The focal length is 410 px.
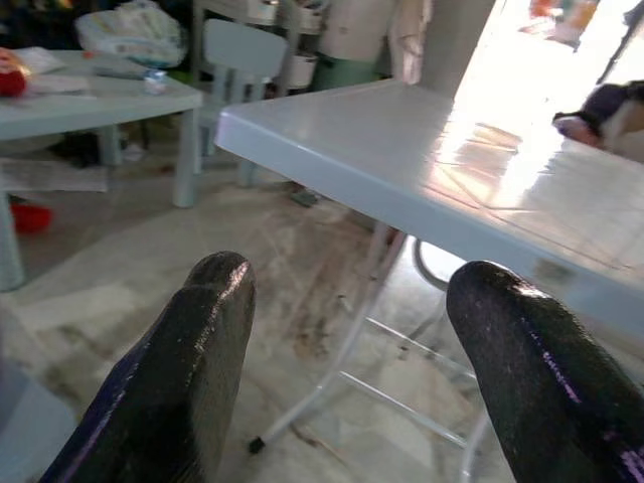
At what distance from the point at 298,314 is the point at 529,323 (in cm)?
124.6

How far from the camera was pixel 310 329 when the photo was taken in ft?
4.107

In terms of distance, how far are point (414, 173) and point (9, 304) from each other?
1.133 m

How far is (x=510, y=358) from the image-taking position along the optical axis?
7.5 centimetres

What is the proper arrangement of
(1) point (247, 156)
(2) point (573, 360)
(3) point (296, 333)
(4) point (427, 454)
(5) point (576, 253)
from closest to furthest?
(2) point (573, 360) < (5) point (576, 253) < (1) point (247, 156) < (4) point (427, 454) < (3) point (296, 333)

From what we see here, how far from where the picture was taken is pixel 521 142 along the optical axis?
0.784 m

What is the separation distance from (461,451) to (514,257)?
0.838 metres

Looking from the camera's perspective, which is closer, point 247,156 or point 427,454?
point 247,156

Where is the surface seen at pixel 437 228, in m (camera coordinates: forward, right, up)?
(0.413, 0.112, 0.009)

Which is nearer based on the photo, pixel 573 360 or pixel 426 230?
pixel 573 360

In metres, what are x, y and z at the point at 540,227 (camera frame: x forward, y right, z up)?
(0.423, 0.223, 0.010)

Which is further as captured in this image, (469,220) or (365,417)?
(365,417)

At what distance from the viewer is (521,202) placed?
1.565 feet

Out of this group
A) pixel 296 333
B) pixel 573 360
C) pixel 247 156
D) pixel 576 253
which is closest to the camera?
pixel 573 360

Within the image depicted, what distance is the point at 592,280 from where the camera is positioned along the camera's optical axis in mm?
369

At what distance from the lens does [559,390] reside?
2.40 inches

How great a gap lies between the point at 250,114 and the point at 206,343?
45.4 cm

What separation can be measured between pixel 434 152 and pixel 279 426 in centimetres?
69.8

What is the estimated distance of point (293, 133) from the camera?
0.470 metres

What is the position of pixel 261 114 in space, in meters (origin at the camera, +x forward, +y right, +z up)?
(0.494, -0.079, 0.150)

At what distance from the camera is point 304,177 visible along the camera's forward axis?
1.488 feet

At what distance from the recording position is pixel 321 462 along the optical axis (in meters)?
0.918

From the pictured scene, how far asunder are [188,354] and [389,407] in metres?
1.128
